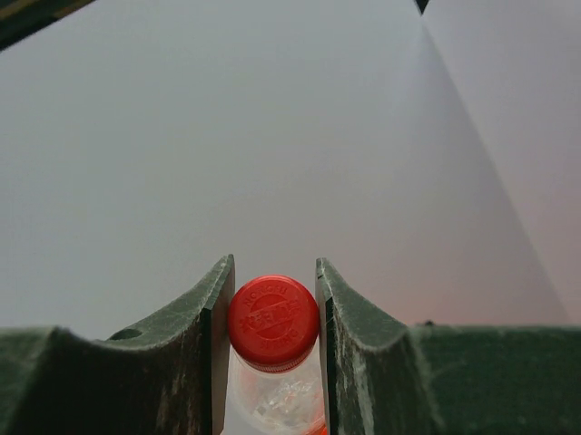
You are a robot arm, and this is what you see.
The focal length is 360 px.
The spot at (465,107) is how far from the camera, in centimetres? A rough figure will do. Leave out the unit. 53
Give an estimate of the distance between the spot at (212,412) and the spot at (131,248). (in centimetres) A rough figure will do. Leave out the unit. 43
Depth of the spot at (448,163) from the viewer, in centimetres? A rough figure will do. Leave out the unit. 52
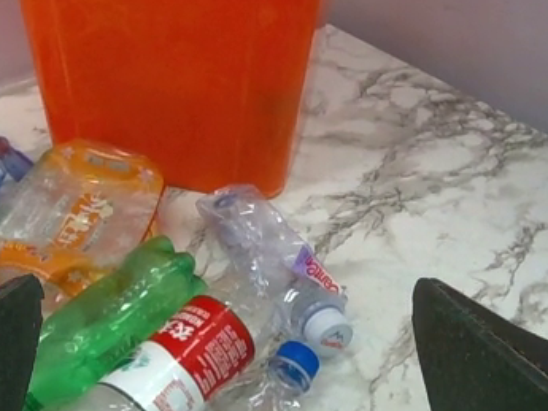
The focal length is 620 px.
The spot at (343,386) is how far from the camera, in centimetres? A rough figure will do. Leave out the unit. 44
Give an estimate of the distance between the spot at (343,386) and the spot at (340,399). (in centimetres) A rough figure will do. Leave out the unit. 1
Depth of the spot at (310,97) from the viewer, in centimetres? A rough figure will do. Leave out the unit. 74
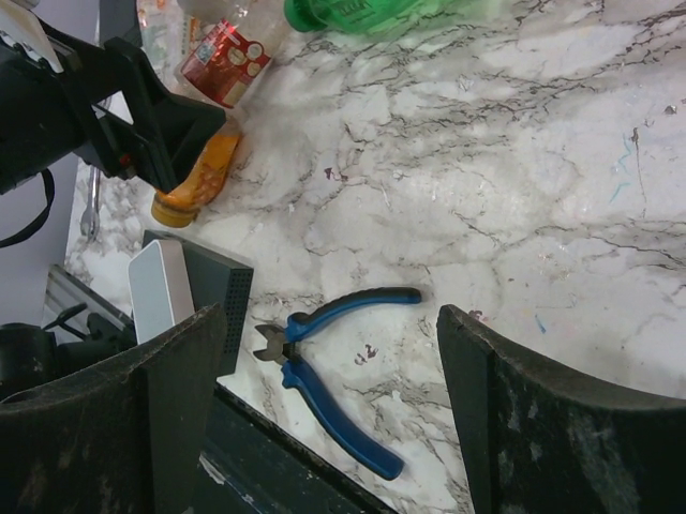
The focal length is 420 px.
The spot at (285,494) is how far from the camera, in centimetres? A rough figure will do. Leave out the unit. 33
Give an estimate of the distance between the spot at (541,201) and the spot at (599,70). (in centimetres) A rough figure will do. Leave out the unit. 7
Depth of the spot at (541,201) from the viewer, in centimetres? A rough figure will do. Leave out the unit. 22
